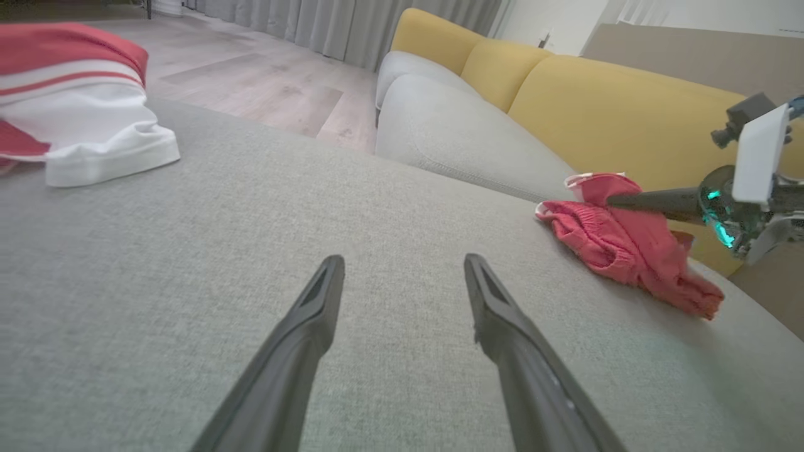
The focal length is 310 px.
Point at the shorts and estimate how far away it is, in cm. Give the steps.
Pixel: (628, 251)
Edges: (609, 278), (666, 219)
Span in the image = √((666 - 609)² + (278 - 219)²) = 82 px
Physical span ≈ 7.4 cm
Distance from the camera = focal length × physical span / span in the image = 310 × 7.4 / 82 = 28.0 cm
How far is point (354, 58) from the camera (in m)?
3.285
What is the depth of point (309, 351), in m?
0.075
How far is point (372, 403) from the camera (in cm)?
14.7
